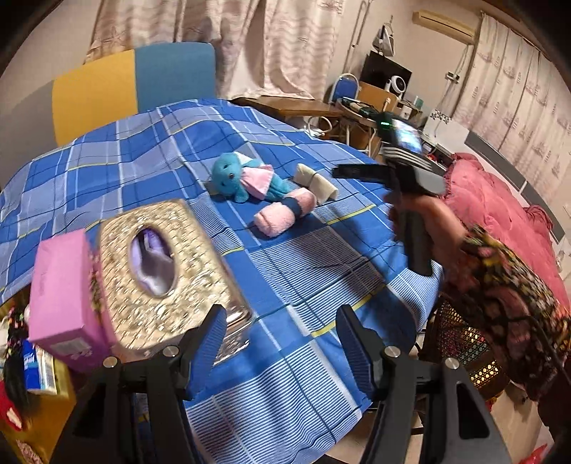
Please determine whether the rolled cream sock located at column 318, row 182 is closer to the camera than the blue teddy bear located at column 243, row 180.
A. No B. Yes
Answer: A.
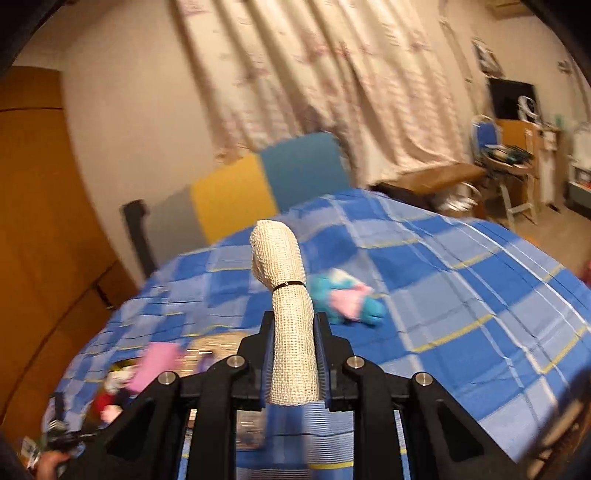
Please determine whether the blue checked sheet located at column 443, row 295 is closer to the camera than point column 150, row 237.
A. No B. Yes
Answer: B.
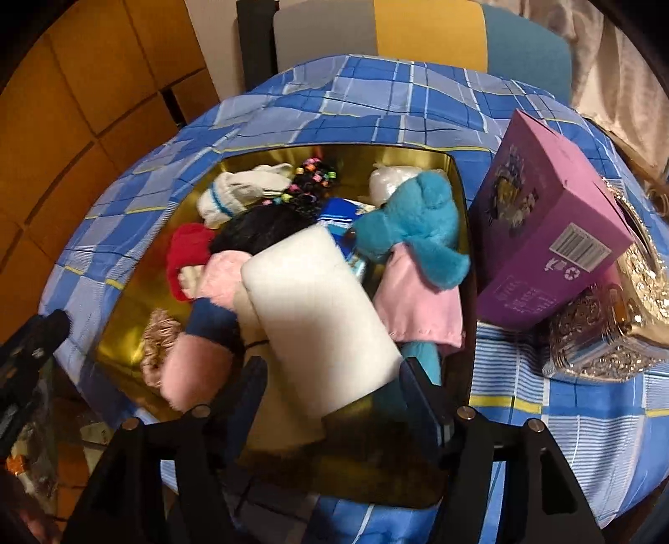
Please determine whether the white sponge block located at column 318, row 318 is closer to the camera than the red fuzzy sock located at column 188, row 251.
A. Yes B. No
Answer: A.
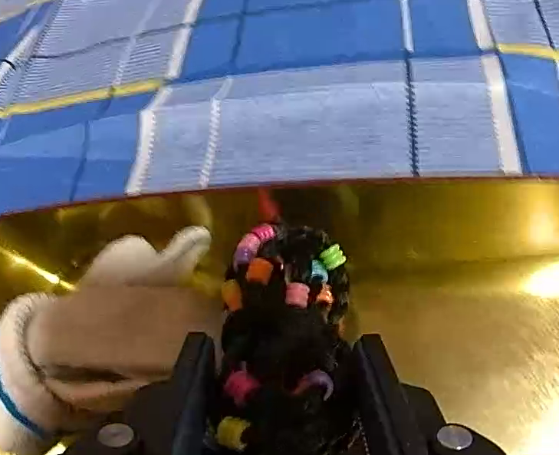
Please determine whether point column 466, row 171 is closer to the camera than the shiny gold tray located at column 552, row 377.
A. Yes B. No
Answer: B.
